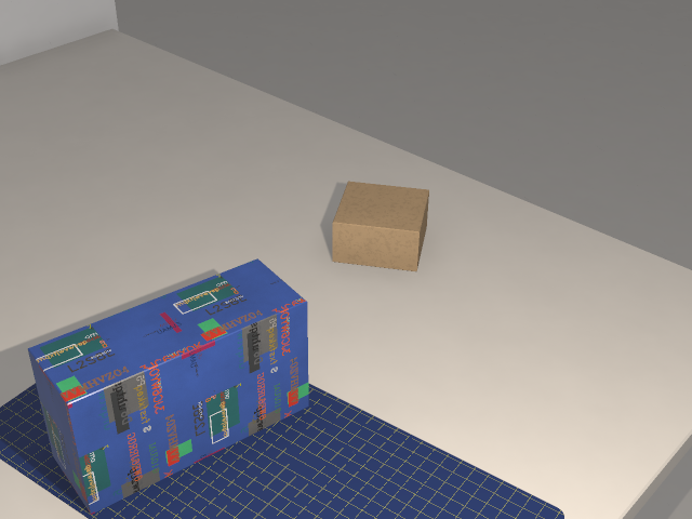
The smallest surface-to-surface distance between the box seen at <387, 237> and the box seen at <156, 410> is 179 millimeters.
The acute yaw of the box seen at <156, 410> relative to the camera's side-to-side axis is 37°.
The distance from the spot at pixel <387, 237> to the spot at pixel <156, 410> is 361 millimeters.
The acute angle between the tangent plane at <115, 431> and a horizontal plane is 90°.
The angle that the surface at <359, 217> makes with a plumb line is 90°.
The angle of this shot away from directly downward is 55°.
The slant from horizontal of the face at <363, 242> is 90°.
